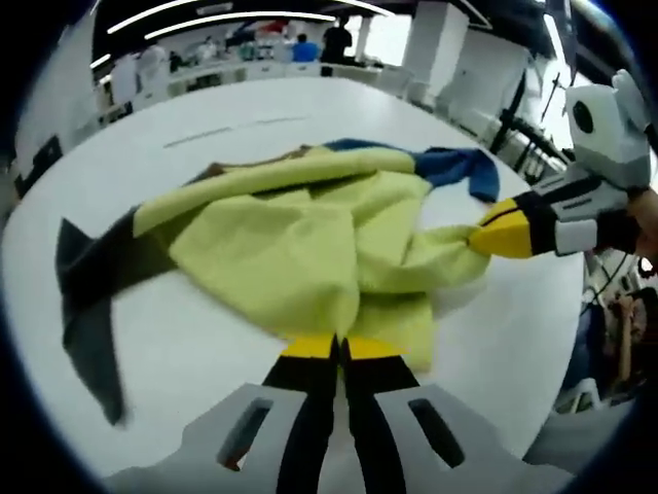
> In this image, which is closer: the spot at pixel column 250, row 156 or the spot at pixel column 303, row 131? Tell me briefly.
That's the spot at pixel column 250, row 156.
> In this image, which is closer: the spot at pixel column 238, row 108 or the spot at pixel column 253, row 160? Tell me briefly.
That's the spot at pixel column 253, row 160.
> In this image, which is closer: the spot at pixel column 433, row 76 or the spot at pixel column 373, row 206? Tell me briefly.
That's the spot at pixel column 373, row 206.
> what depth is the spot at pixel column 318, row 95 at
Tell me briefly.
527 mm from the camera.
